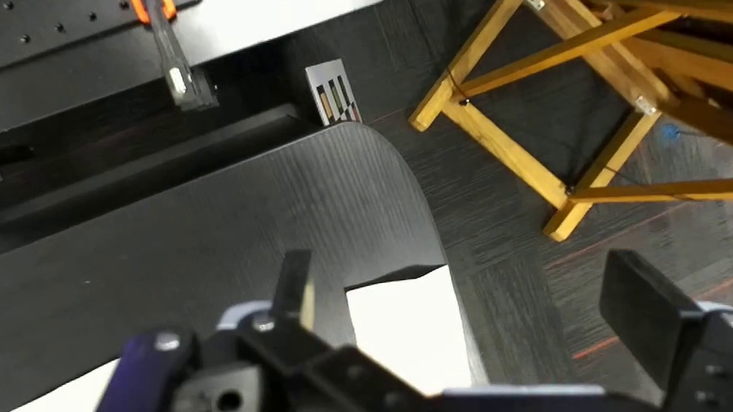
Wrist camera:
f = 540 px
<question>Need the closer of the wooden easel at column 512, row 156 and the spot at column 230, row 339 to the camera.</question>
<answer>spot at column 230, row 339</answer>
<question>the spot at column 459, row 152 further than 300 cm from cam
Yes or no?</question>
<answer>No.</answer>
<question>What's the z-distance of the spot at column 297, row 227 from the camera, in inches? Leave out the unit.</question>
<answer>20</answer>
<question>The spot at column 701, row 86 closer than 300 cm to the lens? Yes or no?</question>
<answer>Yes.</answer>
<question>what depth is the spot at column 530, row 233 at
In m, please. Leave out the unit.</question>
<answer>1.63</answer>
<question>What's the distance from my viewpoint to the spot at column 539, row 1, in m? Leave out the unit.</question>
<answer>1.44</answer>
